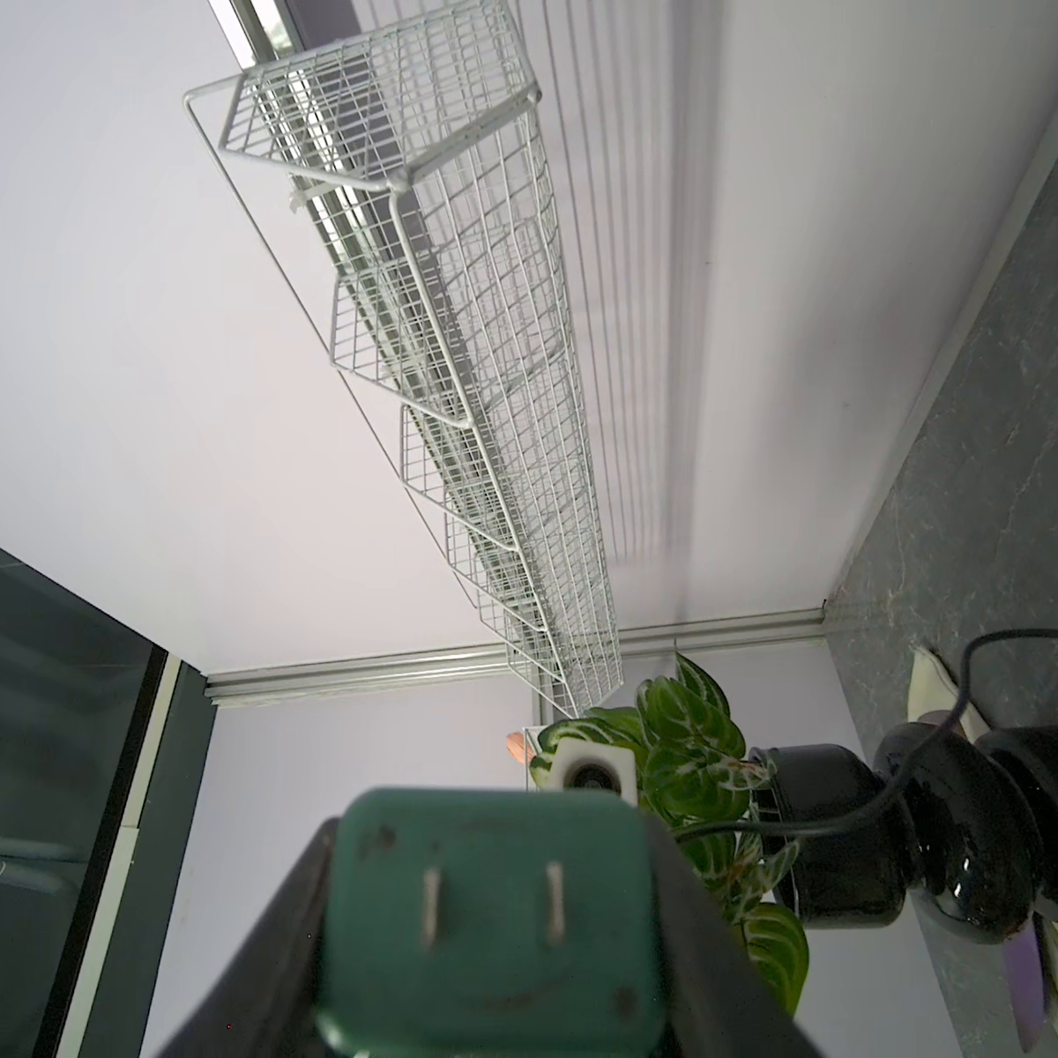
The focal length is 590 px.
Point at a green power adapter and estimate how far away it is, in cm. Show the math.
Pixel: (488, 949)
Edges: (324, 923), (655, 923)
Span in the image = 655 - 324 = 331 px
Real span ≈ 3.9 cm
Depth = focal length * real span / span in the image = 590 * 3.9 / 331 = 7.0 cm
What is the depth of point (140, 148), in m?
0.340
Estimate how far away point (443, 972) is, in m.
0.067
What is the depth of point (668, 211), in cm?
37.9
